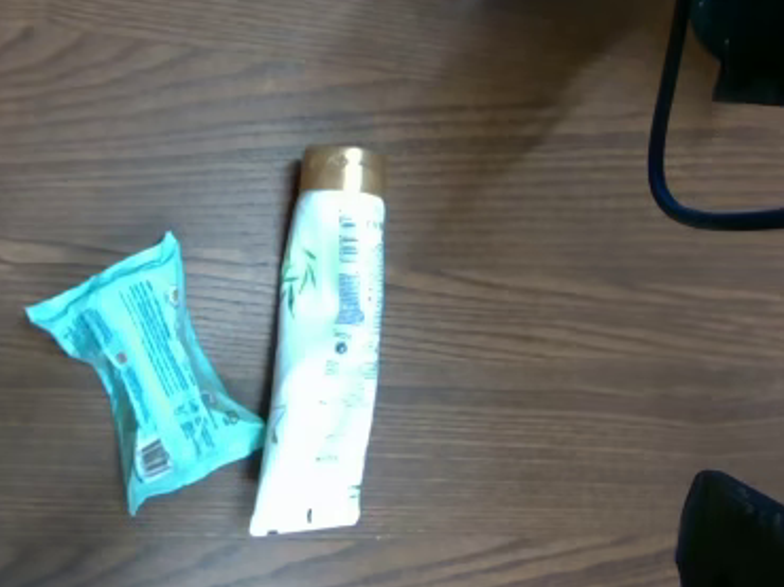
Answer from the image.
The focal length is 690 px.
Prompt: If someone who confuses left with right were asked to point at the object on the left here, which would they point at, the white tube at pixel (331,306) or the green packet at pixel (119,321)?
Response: the white tube

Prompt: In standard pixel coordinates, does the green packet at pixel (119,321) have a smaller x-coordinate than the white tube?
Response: yes

